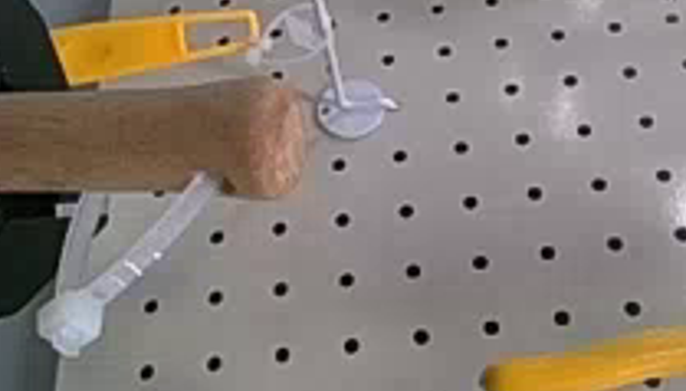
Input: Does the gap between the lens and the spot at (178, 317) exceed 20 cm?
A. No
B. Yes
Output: B.
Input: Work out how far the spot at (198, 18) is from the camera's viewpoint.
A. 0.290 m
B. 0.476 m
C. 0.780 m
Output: A.
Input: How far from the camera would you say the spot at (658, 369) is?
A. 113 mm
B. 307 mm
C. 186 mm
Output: C.
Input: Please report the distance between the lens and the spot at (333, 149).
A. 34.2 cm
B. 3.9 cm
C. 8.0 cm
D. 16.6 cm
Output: A.
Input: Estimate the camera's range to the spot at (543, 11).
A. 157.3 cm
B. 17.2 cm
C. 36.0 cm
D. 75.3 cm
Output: C.
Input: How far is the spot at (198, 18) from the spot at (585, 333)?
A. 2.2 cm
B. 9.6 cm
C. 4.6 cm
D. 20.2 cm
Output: D.
